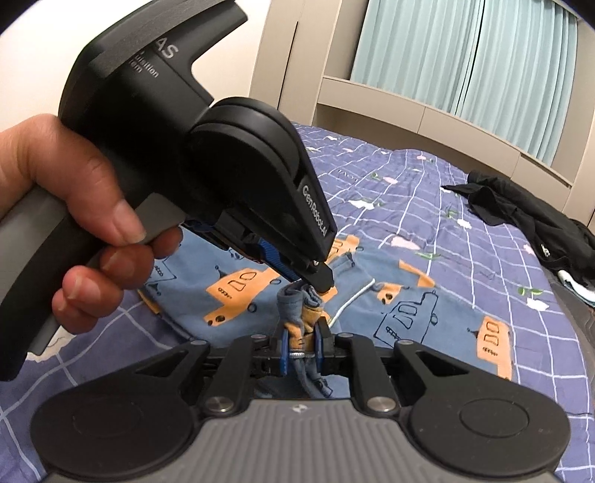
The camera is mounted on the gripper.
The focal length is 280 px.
Of the spot at <379, 255> and the spot at <260, 280>, the one in front from the camera's view is the spot at <260, 280>.
The scene depth at the white drawstring at pixel <352, 299> is 21.0 centimeters.
The scene depth at the spot at <505, 95> is 135.8 centimeters.
The white drawstring at pixel <352, 299> and the spot at <379, 255> are 9.3 centimeters apart.
The 3D distance between the spot at <384, 244> and the spot at <260, 280> comes to 17.6 centimeters.
The estimated distance from the spot at <505, 95> to the spot at <139, 211> is 235.7 centimeters.
distance from the spot at <211, 156> to the spot at <73, 229> is roughly 6.2 centimeters
